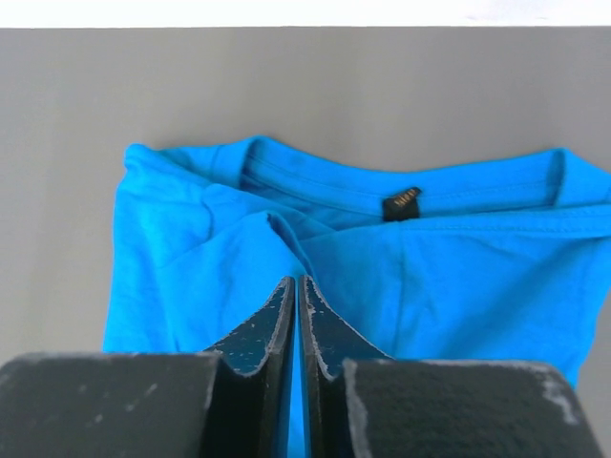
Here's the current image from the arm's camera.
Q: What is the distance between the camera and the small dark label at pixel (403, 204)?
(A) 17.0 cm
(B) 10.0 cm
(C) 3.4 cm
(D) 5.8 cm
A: (A)
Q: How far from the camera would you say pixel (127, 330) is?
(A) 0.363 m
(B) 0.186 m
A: (B)
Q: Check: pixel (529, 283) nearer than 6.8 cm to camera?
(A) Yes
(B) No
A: (B)
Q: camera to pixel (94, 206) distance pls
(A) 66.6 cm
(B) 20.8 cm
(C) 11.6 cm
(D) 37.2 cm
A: (B)
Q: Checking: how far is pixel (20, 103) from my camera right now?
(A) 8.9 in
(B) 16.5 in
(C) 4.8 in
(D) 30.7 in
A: (A)
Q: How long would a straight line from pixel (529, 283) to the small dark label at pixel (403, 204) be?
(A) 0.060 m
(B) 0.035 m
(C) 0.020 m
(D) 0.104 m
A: (A)
